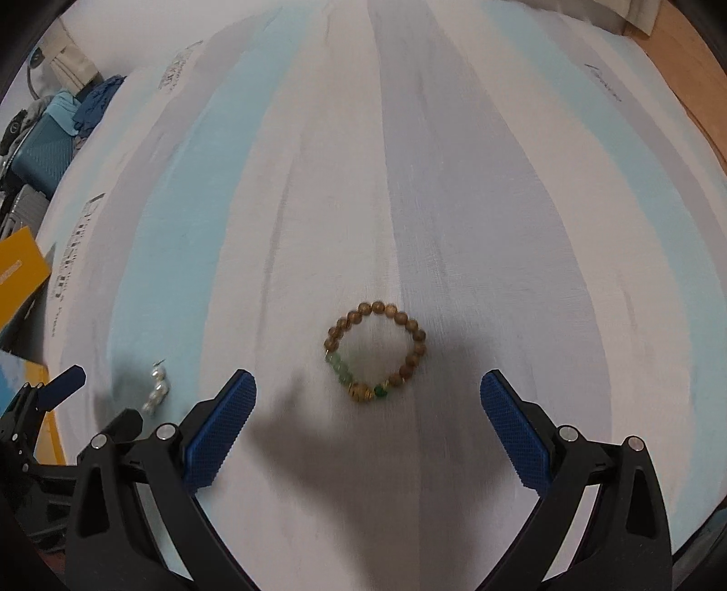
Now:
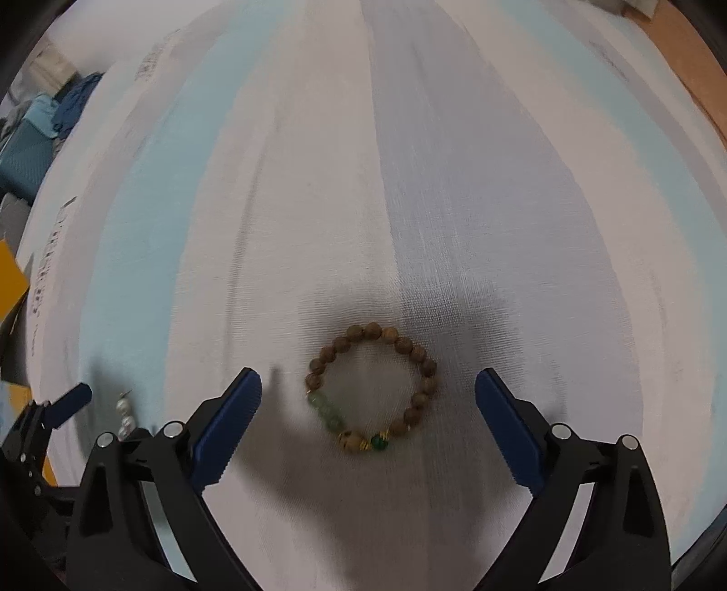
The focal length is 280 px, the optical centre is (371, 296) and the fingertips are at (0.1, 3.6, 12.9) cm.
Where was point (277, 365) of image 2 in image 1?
[301, 333]
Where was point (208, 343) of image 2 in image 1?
[244, 318]
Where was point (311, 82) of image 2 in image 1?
[331, 107]
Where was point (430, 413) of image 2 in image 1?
[420, 370]
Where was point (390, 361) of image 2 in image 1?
[390, 329]
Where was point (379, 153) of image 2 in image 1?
[386, 171]
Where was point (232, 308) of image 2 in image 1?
[267, 290]
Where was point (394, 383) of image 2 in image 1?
[392, 346]
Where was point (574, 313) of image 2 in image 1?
[543, 303]
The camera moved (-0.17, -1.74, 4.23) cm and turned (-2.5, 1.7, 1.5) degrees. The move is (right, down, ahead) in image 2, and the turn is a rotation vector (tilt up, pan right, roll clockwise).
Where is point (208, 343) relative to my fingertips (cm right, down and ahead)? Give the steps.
In image 1: (244, 318)
Lens distortion: too large to triangulate
Estimated depth ~ 13.9 cm
Right of the camera ~ -9.3 cm
Down from the camera ~ 2.7 cm
Offset = (right, down, depth) - fingertips = (-9.3, 2.7, 13.9) - (0.1, 3.6, 12.9) = (-9.4, -0.9, 1.0) cm
Between the fingers? no
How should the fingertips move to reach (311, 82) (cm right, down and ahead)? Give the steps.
In image 1: (331, 107)
Lens distortion: too large to triangulate
Estimated depth ~ 20.9 cm
Right of the camera ~ -5.8 cm
Down from the camera ~ -20.9 cm
Offset = (right, down, depth) - fingertips = (-5.8, -20.9, 20.9) - (0.1, 3.6, 12.9) = (-5.9, -24.5, 8.0) cm
Between the fingers? no
